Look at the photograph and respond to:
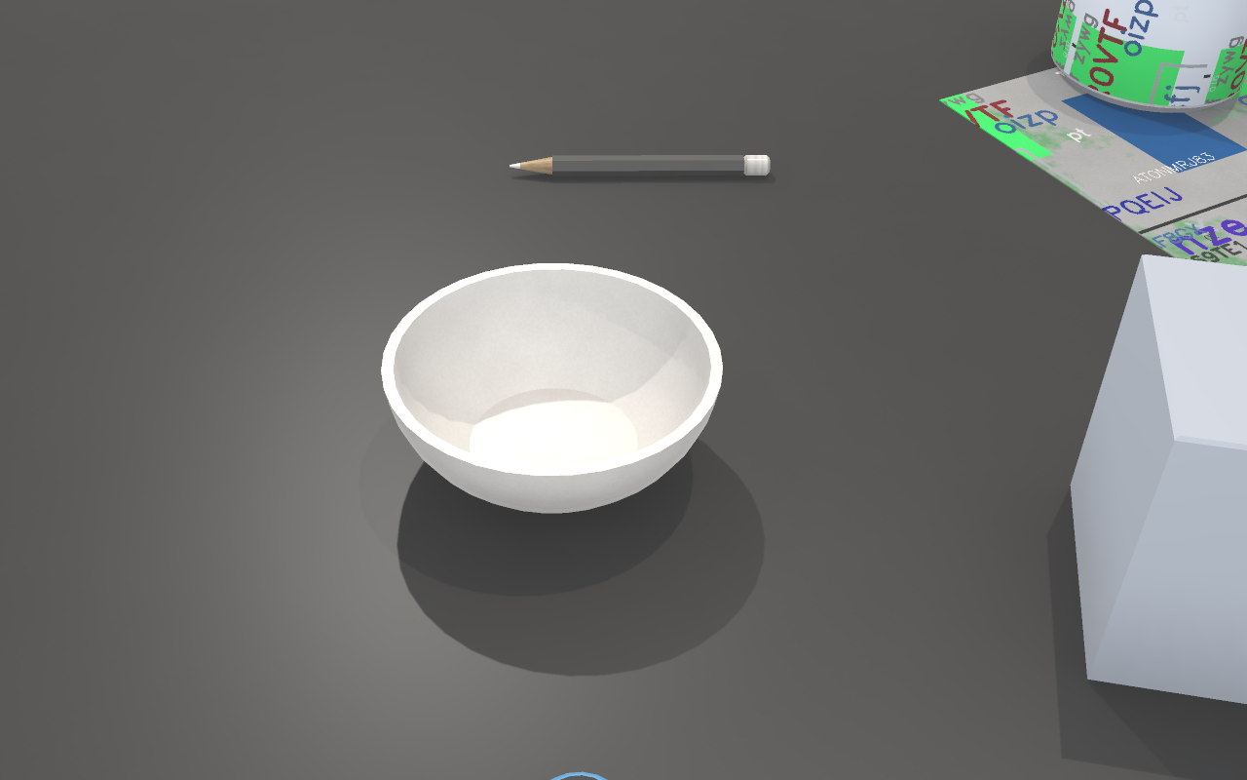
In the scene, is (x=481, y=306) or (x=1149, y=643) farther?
(x=481, y=306)

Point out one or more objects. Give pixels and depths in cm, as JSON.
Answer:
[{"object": "bowl", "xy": [551, 384], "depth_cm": 39.5}]

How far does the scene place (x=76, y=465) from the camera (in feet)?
1.221

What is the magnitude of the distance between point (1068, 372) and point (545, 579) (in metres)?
0.172

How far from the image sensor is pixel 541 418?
0.385 metres

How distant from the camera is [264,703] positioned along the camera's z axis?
31.4 cm

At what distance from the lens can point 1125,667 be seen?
0.319 m

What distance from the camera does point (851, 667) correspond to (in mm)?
326

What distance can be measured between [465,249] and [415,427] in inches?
5.05

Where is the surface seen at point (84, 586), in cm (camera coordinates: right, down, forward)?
(-13.0, 4.7, 34.0)

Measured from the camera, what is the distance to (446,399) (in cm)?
38.0

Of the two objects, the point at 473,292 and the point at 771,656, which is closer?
the point at 771,656

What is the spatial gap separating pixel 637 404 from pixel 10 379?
0.584 feet

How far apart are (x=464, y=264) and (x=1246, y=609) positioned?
0.251 metres

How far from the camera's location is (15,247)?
450 millimetres

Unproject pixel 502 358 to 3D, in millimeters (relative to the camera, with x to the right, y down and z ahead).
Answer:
(-34, -9, 394)

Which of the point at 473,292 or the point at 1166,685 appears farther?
the point at 473,292

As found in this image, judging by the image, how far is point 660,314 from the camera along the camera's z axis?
0.385 meters
